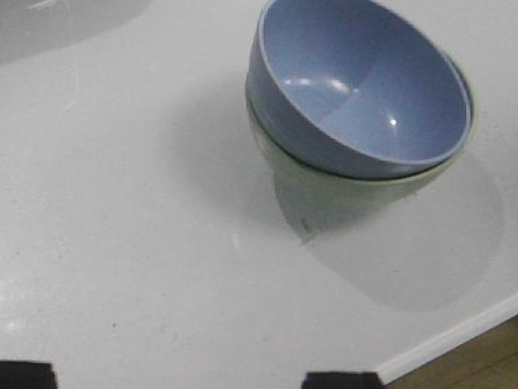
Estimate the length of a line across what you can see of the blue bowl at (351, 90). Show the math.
Real size: about 13.3 cm
Edge pixels: (252, 53), (469, 125)
Size in pixels = sqrt((469 - 252)^2 + (125 - 53)^2) = 229 px
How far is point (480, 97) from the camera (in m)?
0.469
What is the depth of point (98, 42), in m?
0.495
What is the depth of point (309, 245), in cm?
40.4
